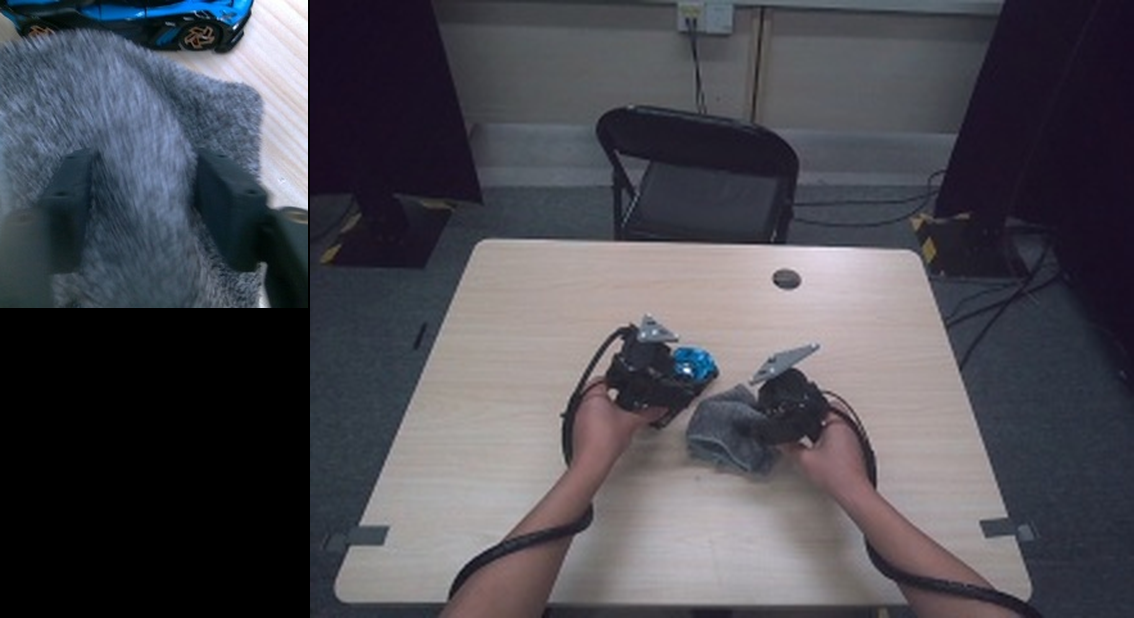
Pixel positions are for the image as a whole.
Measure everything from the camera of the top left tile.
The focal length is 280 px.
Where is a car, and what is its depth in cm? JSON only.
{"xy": [136, 17], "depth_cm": 14.9}
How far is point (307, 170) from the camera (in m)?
0.138
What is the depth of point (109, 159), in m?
0.086
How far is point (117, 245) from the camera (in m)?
0.078
